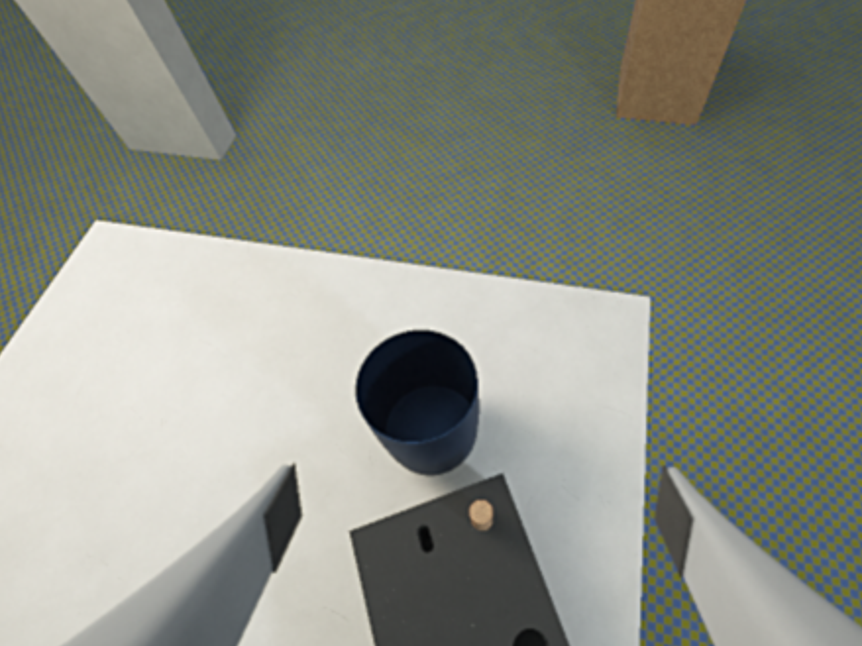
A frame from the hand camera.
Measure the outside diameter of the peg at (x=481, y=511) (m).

Around 0.018 m

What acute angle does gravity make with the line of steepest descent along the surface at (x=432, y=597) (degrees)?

Around 90°

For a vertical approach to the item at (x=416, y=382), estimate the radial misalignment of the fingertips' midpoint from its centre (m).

Around 0.172 m

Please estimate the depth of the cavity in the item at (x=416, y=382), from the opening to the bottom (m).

Around 0.124 m

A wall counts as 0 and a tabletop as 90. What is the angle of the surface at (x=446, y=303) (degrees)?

Around 90°

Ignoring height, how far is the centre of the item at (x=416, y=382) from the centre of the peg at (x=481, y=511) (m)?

Around 0.123 m

